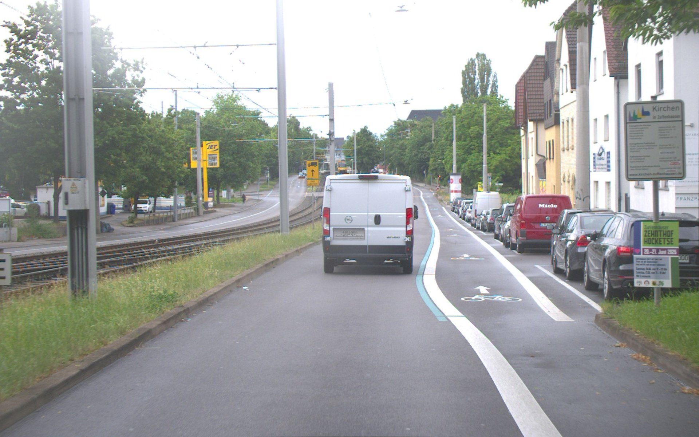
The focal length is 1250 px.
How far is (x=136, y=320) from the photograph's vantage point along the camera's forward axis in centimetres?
1448

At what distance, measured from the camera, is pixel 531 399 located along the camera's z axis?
9972mm

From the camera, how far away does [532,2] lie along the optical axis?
13685 mm

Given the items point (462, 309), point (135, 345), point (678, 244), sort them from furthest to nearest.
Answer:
point (462, 309) > point (678, 244) > point (135, 345)

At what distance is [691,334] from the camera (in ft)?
39.8

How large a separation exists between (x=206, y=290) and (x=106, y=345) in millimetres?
7826

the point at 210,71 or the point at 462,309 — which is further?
the point at 210,71

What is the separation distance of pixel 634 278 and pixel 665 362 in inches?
277

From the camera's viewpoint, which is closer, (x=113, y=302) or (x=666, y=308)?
(x=113, y=302)

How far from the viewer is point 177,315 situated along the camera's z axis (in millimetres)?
15954

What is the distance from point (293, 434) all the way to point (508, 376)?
3501 mm

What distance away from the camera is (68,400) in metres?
9.41

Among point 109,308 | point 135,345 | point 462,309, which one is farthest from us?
point 462,309

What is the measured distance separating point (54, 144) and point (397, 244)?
5511 centimetres

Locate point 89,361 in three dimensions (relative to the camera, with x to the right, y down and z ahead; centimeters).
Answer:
(-230, 131, 1111)

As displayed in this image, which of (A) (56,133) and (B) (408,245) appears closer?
(B) (408,245)

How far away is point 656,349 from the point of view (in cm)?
1256

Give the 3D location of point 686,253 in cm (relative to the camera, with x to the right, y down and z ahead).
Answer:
(515, 59, 1894)

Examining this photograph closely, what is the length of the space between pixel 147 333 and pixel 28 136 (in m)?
68.7

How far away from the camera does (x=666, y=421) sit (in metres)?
9.01

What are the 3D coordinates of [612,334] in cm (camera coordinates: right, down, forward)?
(331, 148, 1553)

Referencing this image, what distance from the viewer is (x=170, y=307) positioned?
16040 millimetres

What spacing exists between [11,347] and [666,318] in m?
7.79
